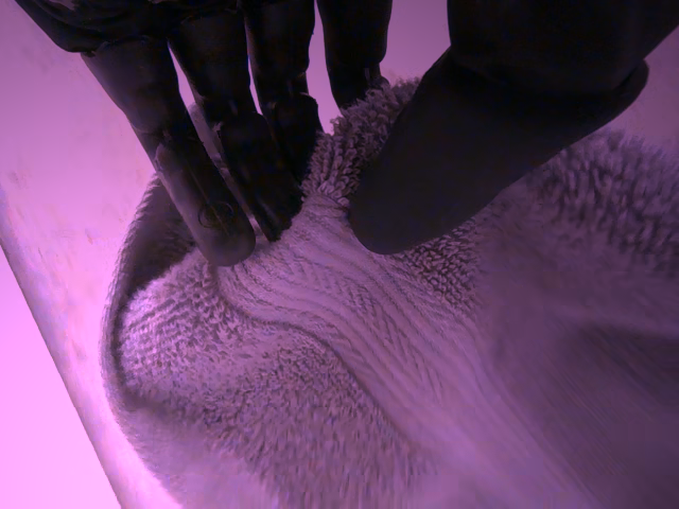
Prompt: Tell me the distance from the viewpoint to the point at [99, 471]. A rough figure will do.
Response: Around 0.54 m.

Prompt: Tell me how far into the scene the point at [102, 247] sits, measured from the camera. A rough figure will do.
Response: Around 0.58 m.

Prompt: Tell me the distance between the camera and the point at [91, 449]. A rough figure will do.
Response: Around 0.54 m.

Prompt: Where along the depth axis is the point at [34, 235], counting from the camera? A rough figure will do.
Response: Around 0.57 m.

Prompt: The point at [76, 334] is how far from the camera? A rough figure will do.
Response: Around 0.57 m.

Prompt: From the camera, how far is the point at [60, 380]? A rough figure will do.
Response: Around 0.55 m.

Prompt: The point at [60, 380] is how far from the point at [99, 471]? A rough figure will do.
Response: Around 0.13 m.

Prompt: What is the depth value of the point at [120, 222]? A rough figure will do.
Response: Around 0.58 m.

